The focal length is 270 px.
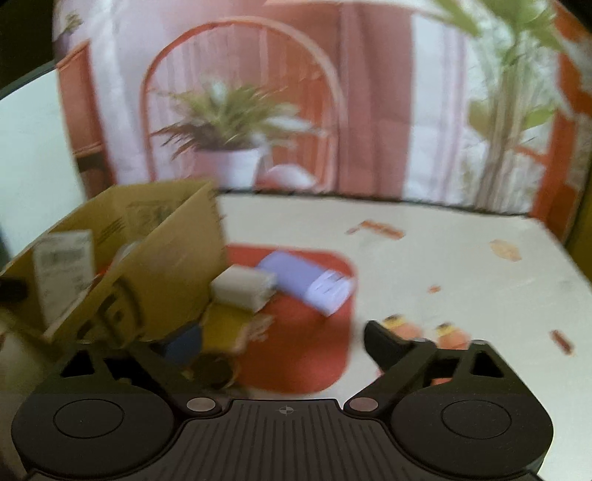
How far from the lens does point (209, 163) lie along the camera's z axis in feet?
1.668

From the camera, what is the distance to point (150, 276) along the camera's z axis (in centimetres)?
17.0

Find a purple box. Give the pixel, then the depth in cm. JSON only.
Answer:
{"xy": [307, 281], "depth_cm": 24.6}

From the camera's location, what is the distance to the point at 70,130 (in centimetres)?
52.7

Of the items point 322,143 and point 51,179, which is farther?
point 51,179

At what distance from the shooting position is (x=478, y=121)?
1.051 feet

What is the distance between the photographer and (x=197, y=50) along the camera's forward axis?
1.210ft

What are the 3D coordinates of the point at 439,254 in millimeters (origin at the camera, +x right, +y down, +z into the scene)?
(191, -5, 300)

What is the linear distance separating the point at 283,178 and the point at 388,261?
270 millimetres

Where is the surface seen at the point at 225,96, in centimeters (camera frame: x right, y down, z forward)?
(-10.0, -28.6, 41.8)

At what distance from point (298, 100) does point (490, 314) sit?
40.2 centimetres

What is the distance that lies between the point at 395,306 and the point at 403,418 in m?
0.208

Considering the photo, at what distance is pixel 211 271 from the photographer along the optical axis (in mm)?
253

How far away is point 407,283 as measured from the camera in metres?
0.264

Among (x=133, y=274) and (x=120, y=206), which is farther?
(x=120, y=206)

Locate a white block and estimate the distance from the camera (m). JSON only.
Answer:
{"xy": [242, 286], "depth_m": 0.241}

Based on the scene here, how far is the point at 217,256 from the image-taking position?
264mm

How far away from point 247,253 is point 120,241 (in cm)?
16.2

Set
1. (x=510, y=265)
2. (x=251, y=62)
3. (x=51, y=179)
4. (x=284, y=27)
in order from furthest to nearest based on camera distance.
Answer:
(x=51, y=179) > (x=251, y=62) > (x=284, y=27) > (x=510, y=265)
